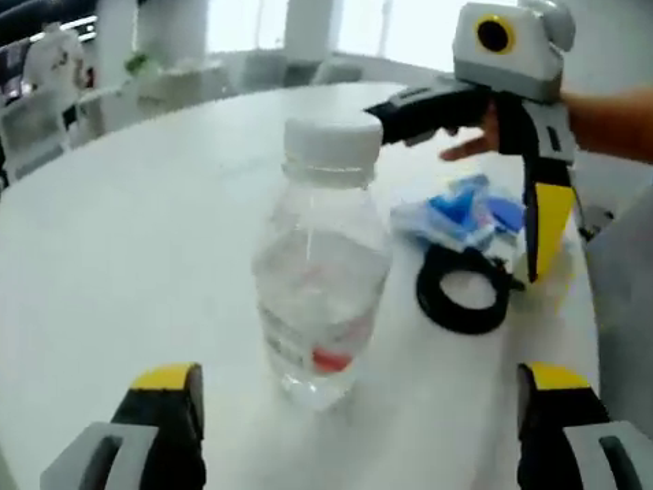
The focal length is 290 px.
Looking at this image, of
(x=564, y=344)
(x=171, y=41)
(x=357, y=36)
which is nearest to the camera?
(x=564, y=344)

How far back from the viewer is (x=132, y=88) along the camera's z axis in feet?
6.927

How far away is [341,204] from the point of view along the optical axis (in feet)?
0.301

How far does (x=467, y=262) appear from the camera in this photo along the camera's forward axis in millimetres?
293

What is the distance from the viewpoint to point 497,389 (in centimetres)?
18.3

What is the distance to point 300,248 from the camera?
0.317 feet

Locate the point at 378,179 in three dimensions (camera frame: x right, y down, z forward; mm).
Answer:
(84, -107, 462)

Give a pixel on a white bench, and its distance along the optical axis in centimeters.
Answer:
(114,266), 26.5 centimeters

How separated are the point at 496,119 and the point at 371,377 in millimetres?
221

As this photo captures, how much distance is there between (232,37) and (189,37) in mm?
1150

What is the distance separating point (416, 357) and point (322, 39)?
316.3 centimetres

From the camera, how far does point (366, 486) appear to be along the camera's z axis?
13.2cm

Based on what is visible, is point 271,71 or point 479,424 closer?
point 479,424

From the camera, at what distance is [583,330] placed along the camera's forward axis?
0.726ft

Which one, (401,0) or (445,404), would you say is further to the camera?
(401,0)

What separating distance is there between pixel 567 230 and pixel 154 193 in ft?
2.321

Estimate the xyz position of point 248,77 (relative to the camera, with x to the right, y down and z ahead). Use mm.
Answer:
(-710, -1438, 2158)

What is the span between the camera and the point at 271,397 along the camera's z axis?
0.595ft
